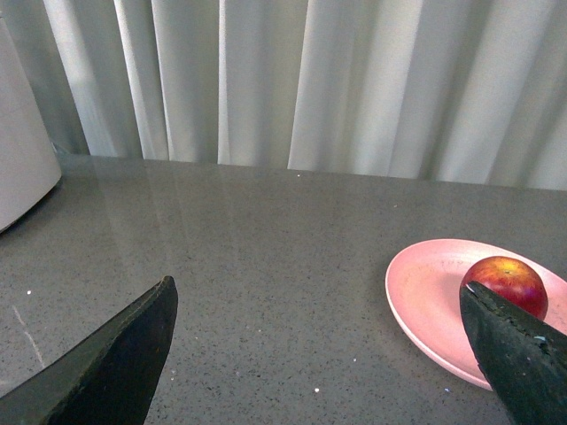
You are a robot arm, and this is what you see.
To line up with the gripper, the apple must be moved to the left in this image.
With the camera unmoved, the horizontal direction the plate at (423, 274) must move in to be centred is left.
